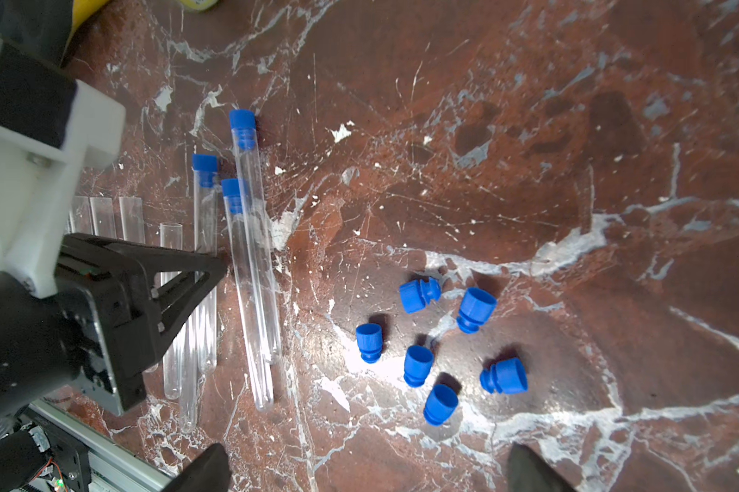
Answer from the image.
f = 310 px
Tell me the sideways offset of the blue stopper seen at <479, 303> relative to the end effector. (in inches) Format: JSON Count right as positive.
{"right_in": 2.2}
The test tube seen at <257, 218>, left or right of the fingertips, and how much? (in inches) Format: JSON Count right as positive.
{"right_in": -3.0}
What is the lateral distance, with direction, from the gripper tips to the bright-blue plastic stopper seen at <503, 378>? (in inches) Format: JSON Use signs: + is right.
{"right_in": 2.7}
